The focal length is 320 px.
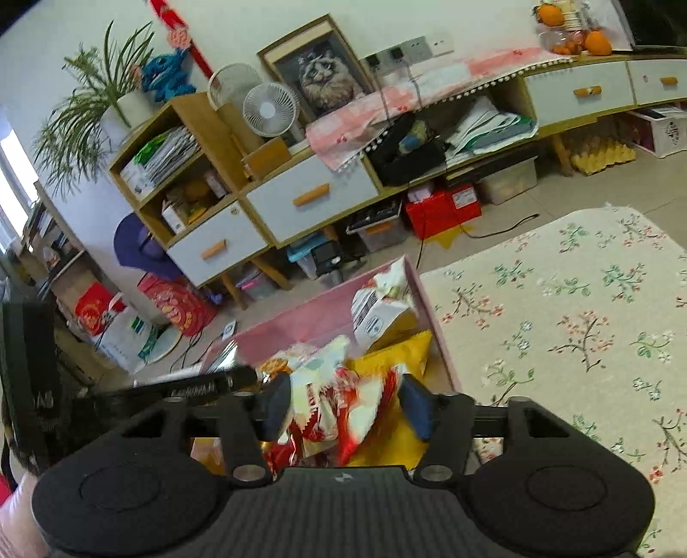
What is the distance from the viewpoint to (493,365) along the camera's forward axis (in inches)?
8.33

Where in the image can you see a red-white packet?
(343,412)

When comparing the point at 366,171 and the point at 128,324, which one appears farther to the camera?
the point at 128,324

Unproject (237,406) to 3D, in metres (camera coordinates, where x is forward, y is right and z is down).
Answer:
(0.085, -0.031, 0.030)

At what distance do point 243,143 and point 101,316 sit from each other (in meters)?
1.096

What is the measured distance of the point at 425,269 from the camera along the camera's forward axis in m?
0.867

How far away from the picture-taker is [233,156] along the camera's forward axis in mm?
910

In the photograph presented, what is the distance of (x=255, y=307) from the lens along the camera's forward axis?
1.205 metres

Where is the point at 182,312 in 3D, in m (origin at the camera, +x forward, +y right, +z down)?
(1.268, -0.710, 0.038)

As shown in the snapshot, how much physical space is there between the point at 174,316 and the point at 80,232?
2.716 feet

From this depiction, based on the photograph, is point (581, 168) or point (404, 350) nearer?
point (404, 350)

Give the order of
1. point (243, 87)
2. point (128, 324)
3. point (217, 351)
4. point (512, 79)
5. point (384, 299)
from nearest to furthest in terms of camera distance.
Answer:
1. point (384, 299)
2. point (217, 351)
3. point (512, 79)
4. point (243, 87)
5. point (128, 324)

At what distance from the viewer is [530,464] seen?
52mm

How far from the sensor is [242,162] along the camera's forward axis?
33.94 inches

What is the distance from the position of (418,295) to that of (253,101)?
3.003 ft

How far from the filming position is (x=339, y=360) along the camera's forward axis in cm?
22.5

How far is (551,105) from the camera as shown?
654 millimetres

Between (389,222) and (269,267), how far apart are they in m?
0.449
